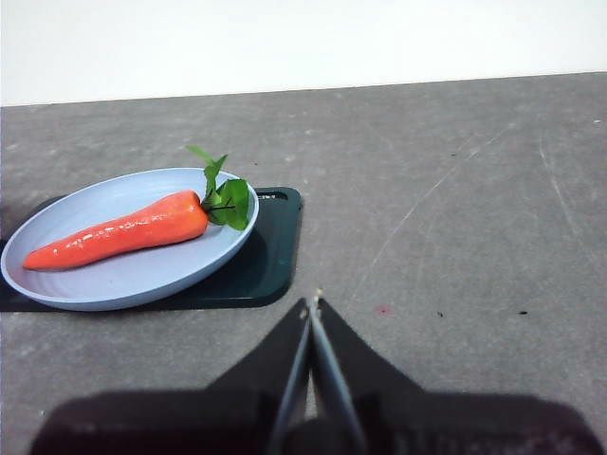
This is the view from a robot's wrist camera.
Find the real distance, not the image one, between the spot at (417, 310) and the plate at (123, 281).
(A) 8.5 inches (B) 12.2 inches (C) 5.9 inches

A

I'm checking: the plate at (123, 281) further than 7 inches from the camera?
(A) Yes (B) No

A

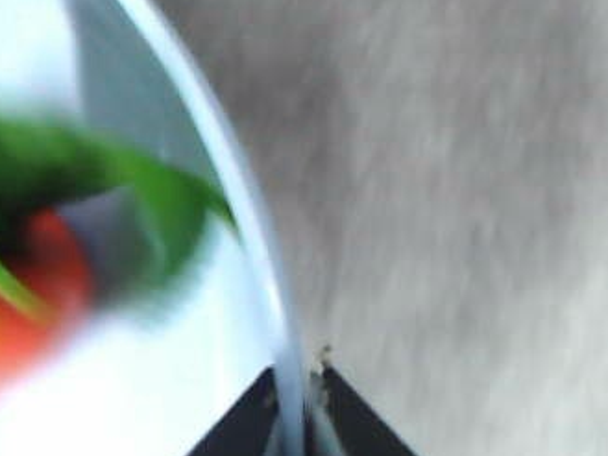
Find the real distance, not the image one, between the spot at (119, 189) and the spot at (60, 95).

0.8 inches

I'm checking: the spot at (102, 375) further than 10 inches from the camera?
(A) Yes (B) No

B

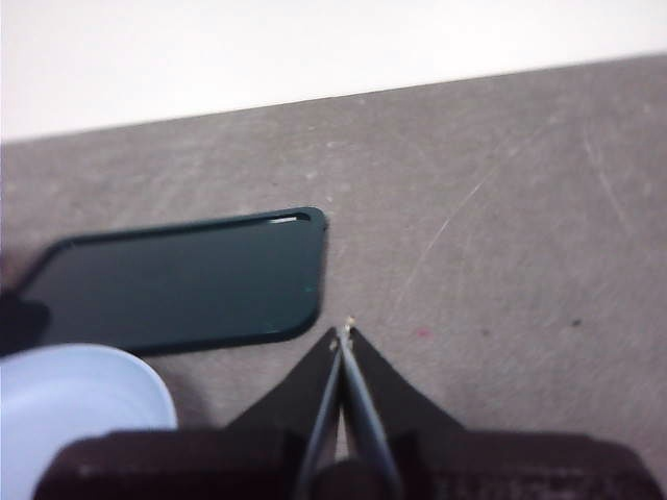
Find the real distance, not the image one, between the spot at (352, 440) and the dark tray at (177, 281).
(A) 28.1 inches (B) 44.6 inches (C) 17.7 inches (D) 11.1 inches

D

I'm checking: the dark tray at (177, 281) further than 20 inches from the camera?
(A) No (B) Yes

A

